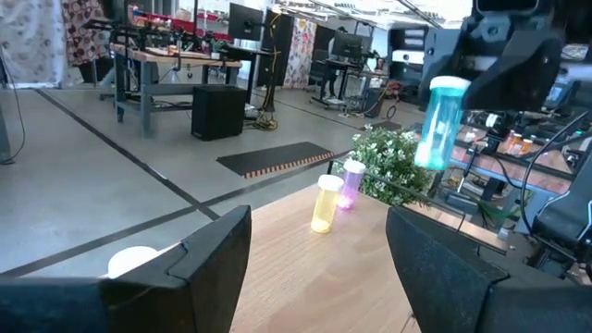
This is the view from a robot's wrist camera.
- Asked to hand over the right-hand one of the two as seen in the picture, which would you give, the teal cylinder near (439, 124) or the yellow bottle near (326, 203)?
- The teal cylinder
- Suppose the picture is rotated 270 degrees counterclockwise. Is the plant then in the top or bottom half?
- Bottom
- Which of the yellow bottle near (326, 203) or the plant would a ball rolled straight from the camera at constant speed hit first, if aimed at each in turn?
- The yellow bottle
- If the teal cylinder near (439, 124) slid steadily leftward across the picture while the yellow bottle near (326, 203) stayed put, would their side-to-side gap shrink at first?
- Yes
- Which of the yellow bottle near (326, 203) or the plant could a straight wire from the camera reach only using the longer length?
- The plant
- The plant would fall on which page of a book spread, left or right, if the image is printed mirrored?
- Left
